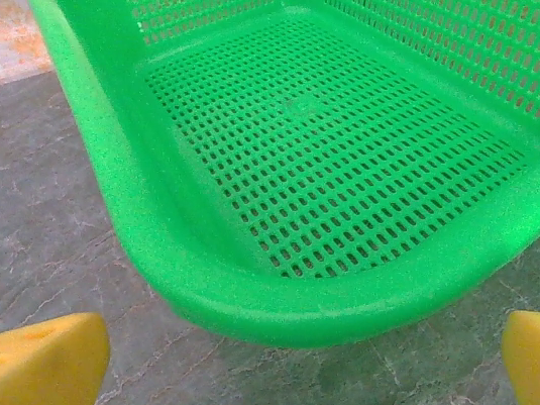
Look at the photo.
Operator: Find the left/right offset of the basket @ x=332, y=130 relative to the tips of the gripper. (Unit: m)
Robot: 0.019 right
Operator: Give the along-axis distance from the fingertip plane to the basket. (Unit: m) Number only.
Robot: 0.189
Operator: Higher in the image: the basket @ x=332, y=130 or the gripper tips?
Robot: the basket @ x=332, y=130
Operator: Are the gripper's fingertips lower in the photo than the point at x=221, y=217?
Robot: yes
